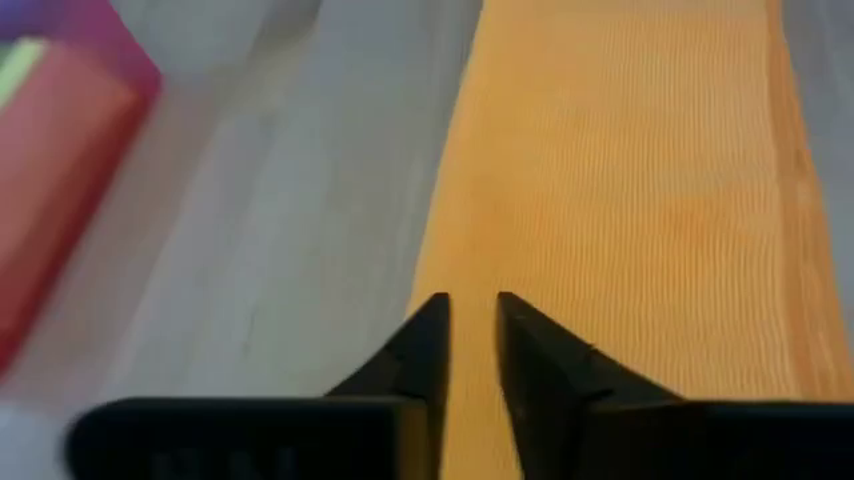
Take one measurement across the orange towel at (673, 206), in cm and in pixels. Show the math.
Real size ~ 16.4 cm
Opposite edges: (420, 254), (815, 180)
Apparent size = sqrt((815 - 420)**2 + (254 - 180)**2) = 402 px
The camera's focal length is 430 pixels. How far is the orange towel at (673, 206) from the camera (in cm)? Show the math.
Distance from the camera = focal length * real size / apparent size = 430 * 16.4 / 402 = 17.5 cm
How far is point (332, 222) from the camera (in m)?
0.220
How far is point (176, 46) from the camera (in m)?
0.338
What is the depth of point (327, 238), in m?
0.217
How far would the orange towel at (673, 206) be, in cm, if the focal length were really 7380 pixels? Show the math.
Distance from the camera = focal length * real size / apparent size = 7380 * 16.4 / 402 = 301.1 cm
